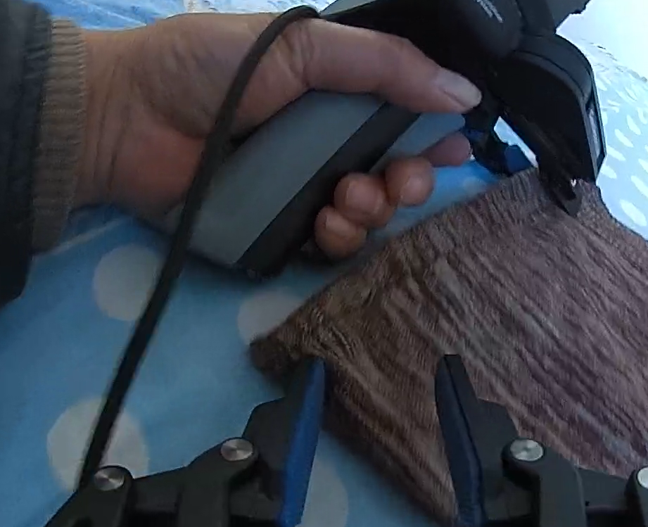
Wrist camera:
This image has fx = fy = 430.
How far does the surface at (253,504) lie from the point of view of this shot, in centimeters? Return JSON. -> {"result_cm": 6.8}
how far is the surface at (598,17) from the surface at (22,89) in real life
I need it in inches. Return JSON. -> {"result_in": 88.3}
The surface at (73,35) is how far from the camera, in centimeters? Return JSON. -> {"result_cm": 9.8}
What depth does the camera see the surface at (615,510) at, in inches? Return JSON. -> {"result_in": 2.2}
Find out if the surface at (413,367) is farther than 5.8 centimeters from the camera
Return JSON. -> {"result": true}
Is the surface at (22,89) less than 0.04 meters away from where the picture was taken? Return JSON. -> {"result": false}
